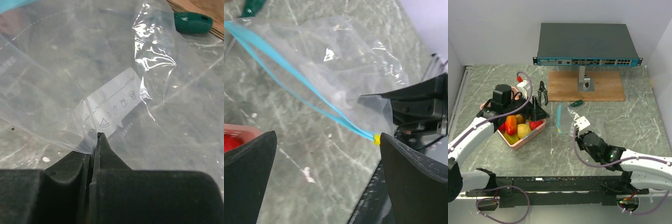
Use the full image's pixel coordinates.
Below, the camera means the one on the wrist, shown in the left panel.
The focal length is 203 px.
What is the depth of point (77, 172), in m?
0.072
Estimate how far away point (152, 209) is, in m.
0.029
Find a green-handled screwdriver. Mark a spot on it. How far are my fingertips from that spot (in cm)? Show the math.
Where the fingertips would meet: pixel (96, 136), depth ~ 14.9 cm
Green-handled screwdriver: pixel (192, 22), depth ~ 27.8 cm
Ahead = object depth - fingertip depth = 27.8 - 14.9 = 12.9 cm
Right of the fingertips ~ 12.9 cm
Down from the fingertips ~ -14.1 cm
Straight-line distance = sqrt(ahead**2 + right**2 + down**2) = sqrt(12.9**2 + 12.9**2 + (-14.1)**2) = 23.1 cm
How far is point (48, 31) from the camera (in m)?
0.269
